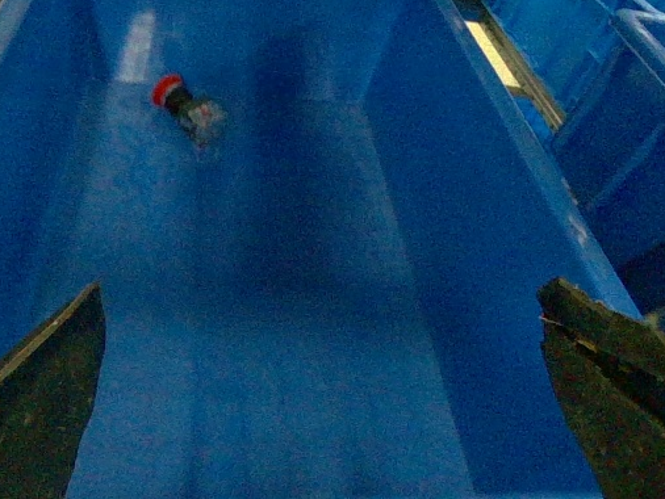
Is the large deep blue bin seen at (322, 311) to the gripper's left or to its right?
right
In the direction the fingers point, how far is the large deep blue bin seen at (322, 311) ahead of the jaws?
24.9 centimetres
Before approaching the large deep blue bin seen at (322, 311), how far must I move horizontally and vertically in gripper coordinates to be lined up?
right: 3.3 centimetres, down: 23.4 centimetres
